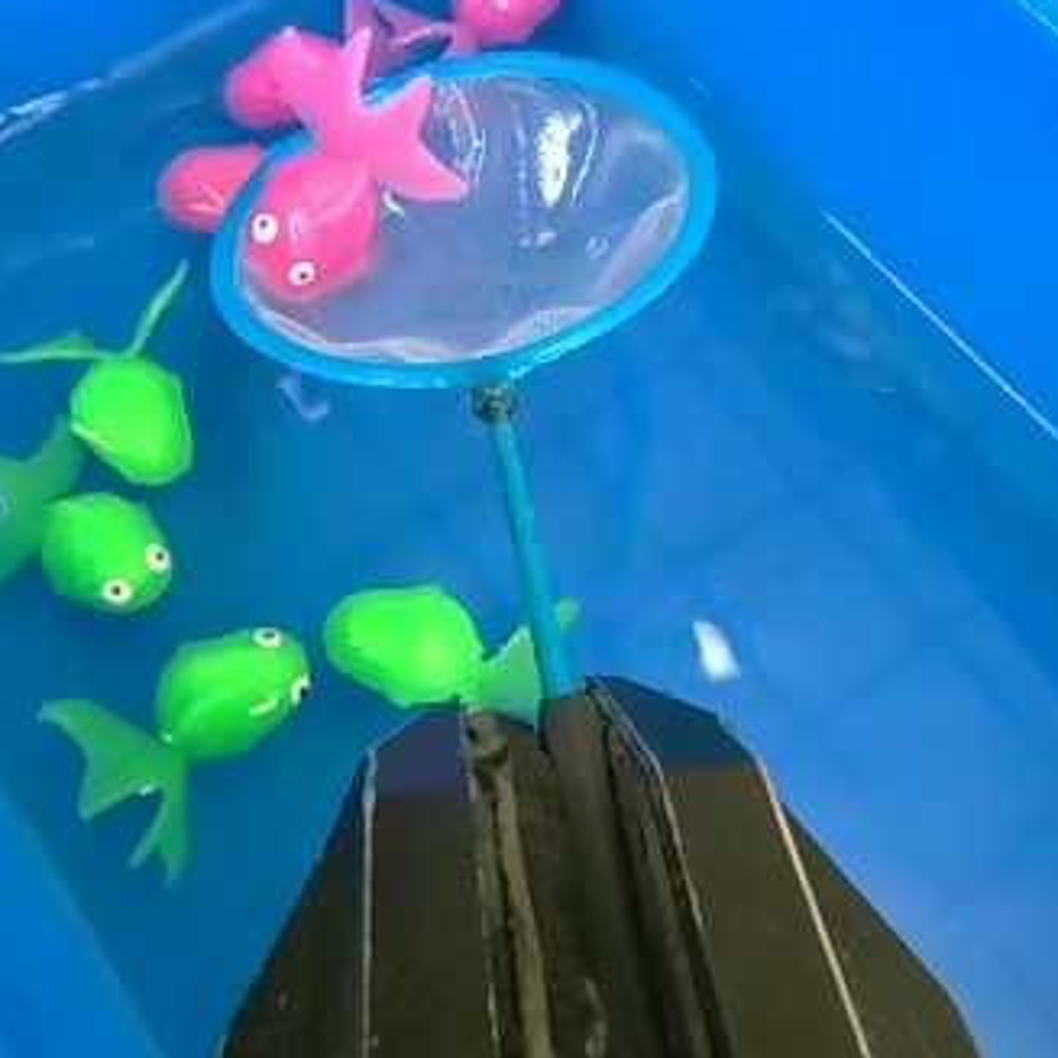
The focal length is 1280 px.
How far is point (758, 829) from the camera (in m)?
0.07
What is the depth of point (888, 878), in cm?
18.5
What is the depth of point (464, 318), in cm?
18.1
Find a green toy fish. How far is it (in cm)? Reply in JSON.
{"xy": [101, 548], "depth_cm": 19.4}
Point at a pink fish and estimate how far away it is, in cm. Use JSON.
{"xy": [315, 211], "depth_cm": 18.7}
